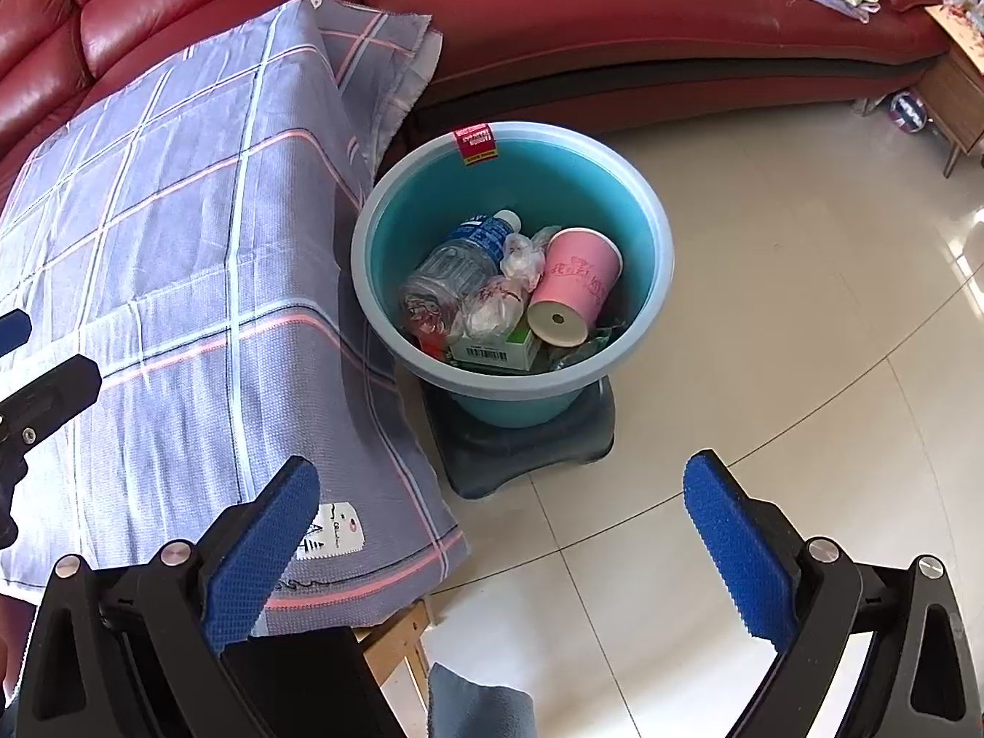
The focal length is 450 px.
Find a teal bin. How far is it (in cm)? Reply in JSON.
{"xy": [554, 175], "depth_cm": 38.0}
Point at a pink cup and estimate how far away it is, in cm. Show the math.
Position in the image: (582, 263)
Endpoints: (556, 345), (594, 230)
Span in the image = √((594 - 556)² + (345 - 230)²) = 121 px
True span ≈ 10.3 cm
Distance = focal length × true span / span in the image = 450 × 10.3 / 121 = 38.3 cm
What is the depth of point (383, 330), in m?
0.279
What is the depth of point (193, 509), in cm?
18.7
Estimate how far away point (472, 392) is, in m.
0.269
